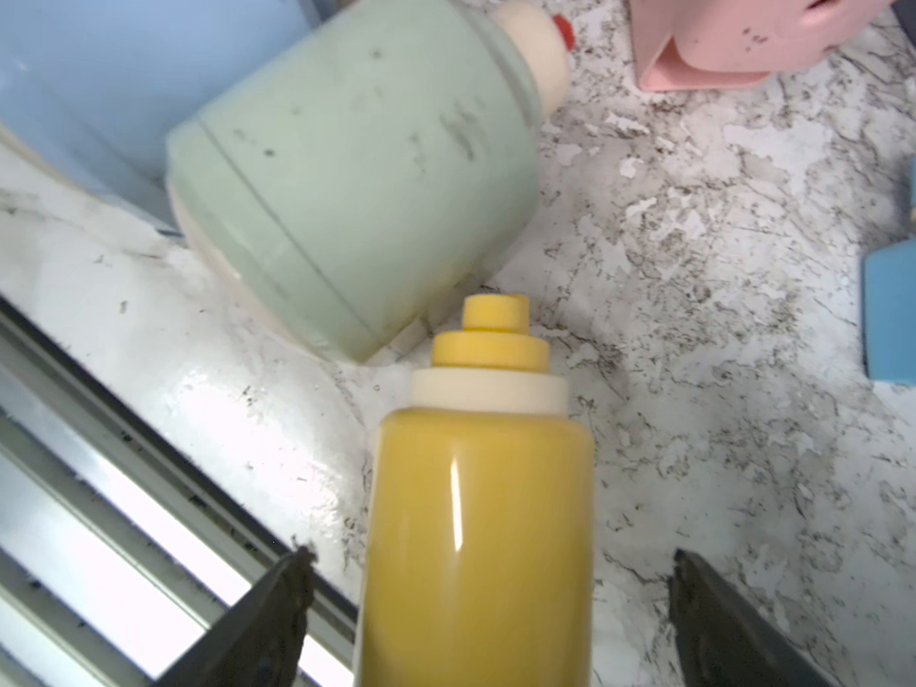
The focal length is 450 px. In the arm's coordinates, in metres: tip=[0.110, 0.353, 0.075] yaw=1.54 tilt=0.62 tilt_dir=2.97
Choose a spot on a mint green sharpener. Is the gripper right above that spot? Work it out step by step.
Mint green sharpener: pixel (355, 174)
Spot straight below the gripper: (495, 585)
Offset right in the image: about -0.027 m
Offset up in the image: about 0.071 m
Image right, in the arm's axes = (cos(yaw), sin(yaw)) = (cos(1.54), sin(1.54)) = (0.031, 1.000)
Image up, in the arm's axes = (-sin(yaw), cos(yaw)) = (-1.000, 0.031)
Move = offset right * image right + offset up * image up = -0.027 * (0.031, 1.000) + 0.071 * (-1.000, 0.031) = (-0.072, -0.025) m
Target = tip + move = (0.110, 0.353) + (-0.072, -0.025) = (0.038, 0.328) m
Length of the move = sqrt((-0.072)^2 + (-0.025)^2) = 0.076 m
Lined up (within 0.02 m)? 0.076 >= 0.02, so no
